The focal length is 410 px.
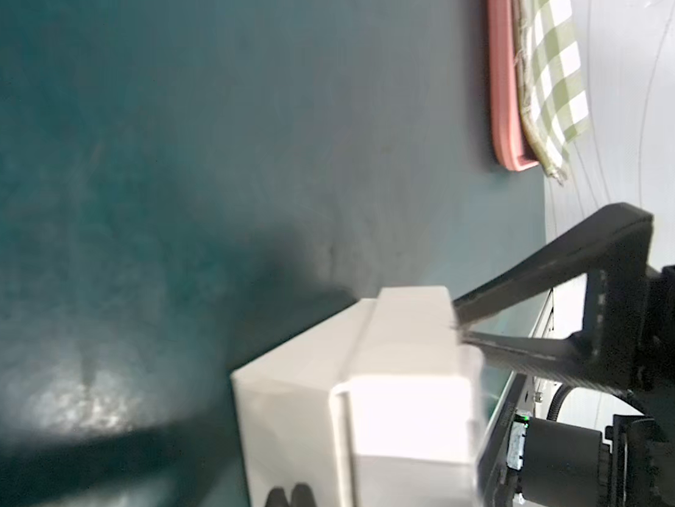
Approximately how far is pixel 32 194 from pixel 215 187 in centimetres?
4.1

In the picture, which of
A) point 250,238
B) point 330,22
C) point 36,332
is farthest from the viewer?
point 330,22

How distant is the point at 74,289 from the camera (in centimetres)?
7.0

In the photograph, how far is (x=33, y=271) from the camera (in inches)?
2.53

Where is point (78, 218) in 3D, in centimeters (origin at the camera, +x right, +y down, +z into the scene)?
(-4.8, -0.6, 7.1)

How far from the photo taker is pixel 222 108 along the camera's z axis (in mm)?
102

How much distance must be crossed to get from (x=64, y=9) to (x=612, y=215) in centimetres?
17.2

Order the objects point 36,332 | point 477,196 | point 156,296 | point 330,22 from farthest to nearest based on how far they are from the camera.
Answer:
1. point 477,196
2. point 330,22
3. point 156,296
4. point 36,332

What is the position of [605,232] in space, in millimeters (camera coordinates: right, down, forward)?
(91, -6, 154)

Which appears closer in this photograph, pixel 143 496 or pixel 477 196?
pixel 143 496

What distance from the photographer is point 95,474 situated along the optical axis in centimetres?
7.1

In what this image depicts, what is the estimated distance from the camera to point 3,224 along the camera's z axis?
6.1 centimetres

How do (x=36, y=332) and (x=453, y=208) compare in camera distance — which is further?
(x=453, y=208)

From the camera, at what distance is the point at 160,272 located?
0.279 ft

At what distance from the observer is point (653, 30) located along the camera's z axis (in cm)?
49.4

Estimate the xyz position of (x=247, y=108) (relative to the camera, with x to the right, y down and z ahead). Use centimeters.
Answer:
(-2.4, -3.6, 10.9)

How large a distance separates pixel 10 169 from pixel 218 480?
7.9 centimetres

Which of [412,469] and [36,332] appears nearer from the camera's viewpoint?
[36,332]

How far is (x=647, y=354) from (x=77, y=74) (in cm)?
19.6

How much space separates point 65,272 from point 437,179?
194mm

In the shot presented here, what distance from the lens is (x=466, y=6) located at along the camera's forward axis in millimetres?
272

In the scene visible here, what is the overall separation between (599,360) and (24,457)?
0.580 feet

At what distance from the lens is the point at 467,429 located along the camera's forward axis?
8.7 cm
